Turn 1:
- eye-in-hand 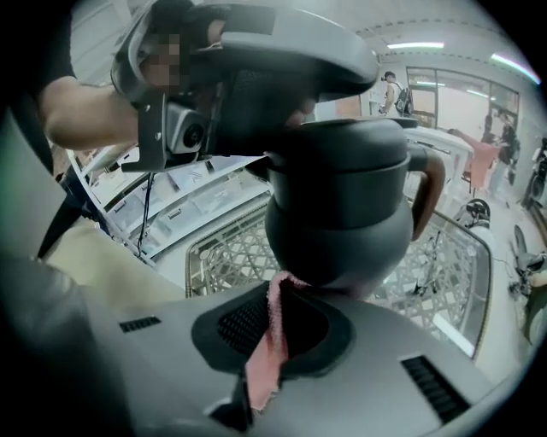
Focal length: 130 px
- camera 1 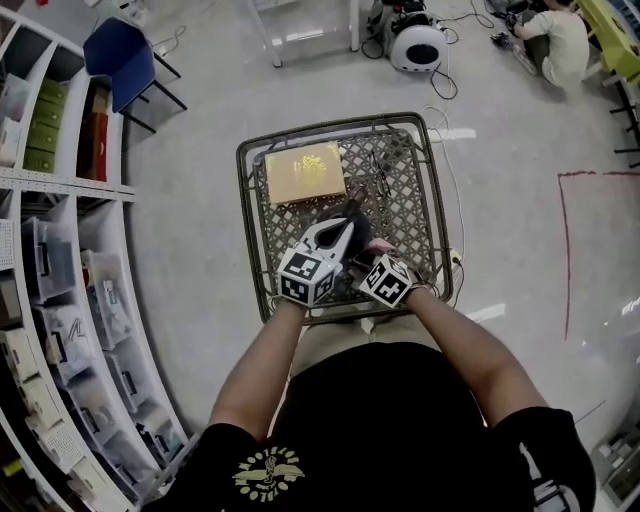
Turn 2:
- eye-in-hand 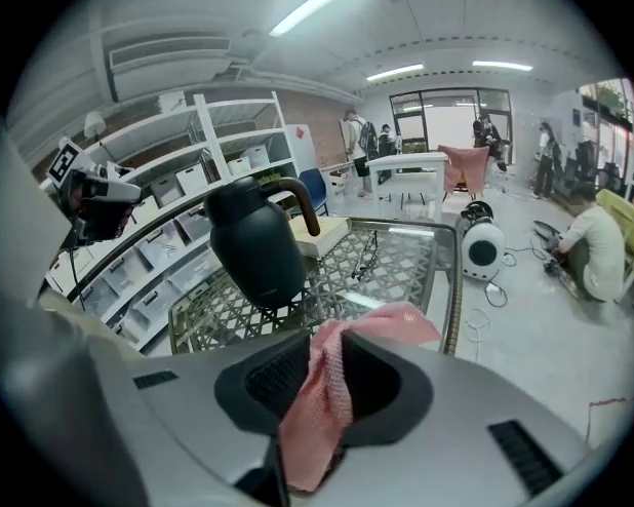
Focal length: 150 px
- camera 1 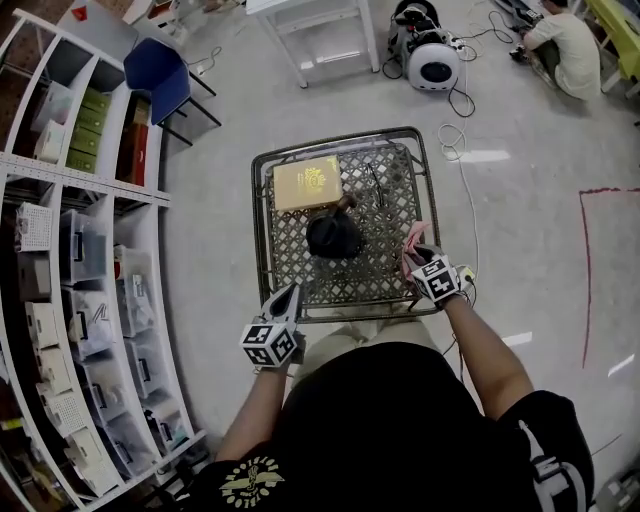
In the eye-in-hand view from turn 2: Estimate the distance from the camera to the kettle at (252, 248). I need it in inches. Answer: It's 8.3 in away.
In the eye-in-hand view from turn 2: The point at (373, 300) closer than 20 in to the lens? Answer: Yes.
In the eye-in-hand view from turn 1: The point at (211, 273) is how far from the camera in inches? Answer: Depth: 11.1 in.
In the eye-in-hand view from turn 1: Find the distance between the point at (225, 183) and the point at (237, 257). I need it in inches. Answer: It's about 51.3 in.
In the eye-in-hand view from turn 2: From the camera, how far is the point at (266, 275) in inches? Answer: I'd estimate 9.2 in.
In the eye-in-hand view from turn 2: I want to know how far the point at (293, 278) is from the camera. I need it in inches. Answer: Depth: 10.3 in.
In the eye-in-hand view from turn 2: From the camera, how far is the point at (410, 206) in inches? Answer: The depth is 81.4 in.
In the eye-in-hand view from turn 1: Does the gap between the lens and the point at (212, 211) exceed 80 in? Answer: No.
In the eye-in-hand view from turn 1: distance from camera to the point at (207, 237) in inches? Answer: About 14.5 in from the camera.
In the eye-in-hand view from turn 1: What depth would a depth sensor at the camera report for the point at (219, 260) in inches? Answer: The point at (219, 260) sits about 12.1 in away.
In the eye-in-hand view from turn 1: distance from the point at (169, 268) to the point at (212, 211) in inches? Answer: Around 36.2 in.
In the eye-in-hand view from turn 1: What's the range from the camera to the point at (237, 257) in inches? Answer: It's 12.0 in away.
